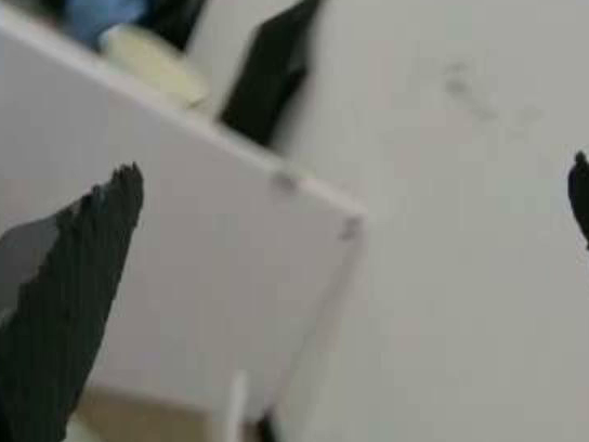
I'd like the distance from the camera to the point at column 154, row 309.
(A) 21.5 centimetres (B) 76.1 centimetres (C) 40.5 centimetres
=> B
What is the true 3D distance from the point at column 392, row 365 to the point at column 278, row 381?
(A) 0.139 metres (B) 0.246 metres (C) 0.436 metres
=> B
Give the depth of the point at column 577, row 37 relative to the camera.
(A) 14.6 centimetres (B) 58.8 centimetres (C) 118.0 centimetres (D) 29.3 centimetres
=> B
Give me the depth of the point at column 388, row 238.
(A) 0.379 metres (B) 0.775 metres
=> B
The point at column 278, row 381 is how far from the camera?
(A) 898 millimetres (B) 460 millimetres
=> A
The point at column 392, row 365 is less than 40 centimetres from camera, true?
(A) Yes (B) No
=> B
